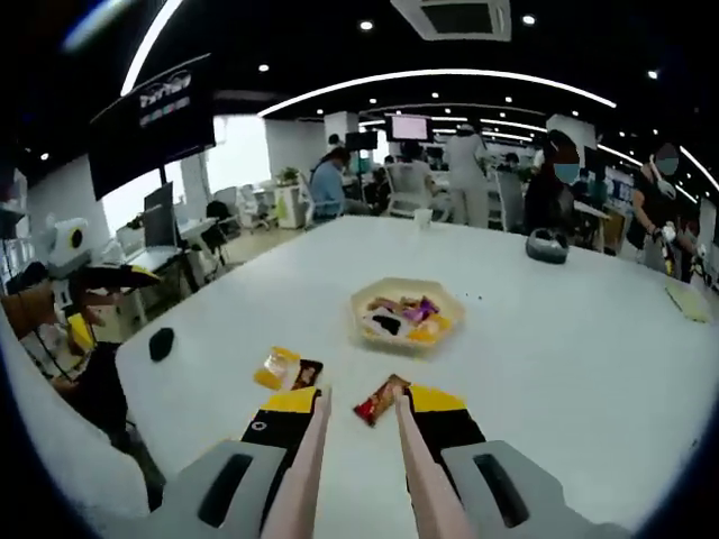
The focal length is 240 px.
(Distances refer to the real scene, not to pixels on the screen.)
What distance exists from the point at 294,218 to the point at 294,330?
364.6cm

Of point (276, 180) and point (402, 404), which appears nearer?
point (402, 404)

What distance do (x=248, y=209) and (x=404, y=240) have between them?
412.6 centimetres

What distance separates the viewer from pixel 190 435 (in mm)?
211

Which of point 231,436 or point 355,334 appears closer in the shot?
point 231,436

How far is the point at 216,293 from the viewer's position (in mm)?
576

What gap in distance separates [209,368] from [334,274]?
389 millimetres

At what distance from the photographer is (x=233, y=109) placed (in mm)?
3596

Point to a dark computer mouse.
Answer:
(160, 343)

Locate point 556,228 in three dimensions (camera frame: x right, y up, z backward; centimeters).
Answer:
(97.4, 24.6, -88.7)

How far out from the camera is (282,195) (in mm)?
3712

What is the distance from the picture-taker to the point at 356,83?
3.225 m

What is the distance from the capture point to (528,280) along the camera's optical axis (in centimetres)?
52.2

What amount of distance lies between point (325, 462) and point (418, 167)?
225.9cm

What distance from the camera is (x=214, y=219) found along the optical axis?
188.3 centimetres

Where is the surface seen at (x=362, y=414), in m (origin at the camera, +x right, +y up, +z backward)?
(-0.002, -0.170, -0.259)

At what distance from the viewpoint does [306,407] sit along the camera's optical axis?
0.080 metres

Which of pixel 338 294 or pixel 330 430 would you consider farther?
pixel 338 294
